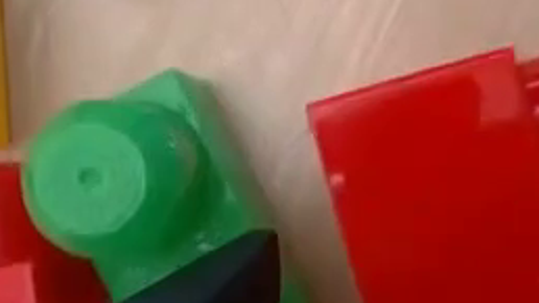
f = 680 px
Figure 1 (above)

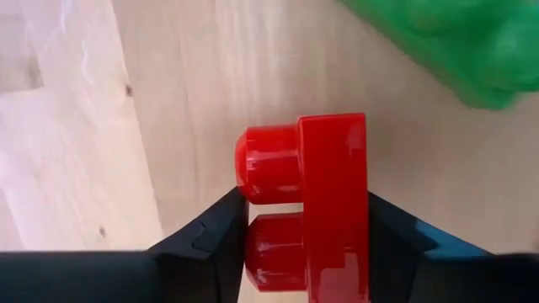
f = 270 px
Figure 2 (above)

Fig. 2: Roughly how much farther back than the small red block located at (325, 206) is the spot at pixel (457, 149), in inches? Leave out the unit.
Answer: 1.6
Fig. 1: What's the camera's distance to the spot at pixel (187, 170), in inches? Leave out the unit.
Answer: 4.7
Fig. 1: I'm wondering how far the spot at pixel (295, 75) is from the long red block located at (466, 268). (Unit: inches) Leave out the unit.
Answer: 2.3
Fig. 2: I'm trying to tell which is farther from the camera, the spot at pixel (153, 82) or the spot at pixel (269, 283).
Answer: spot at pixel (153, 82)
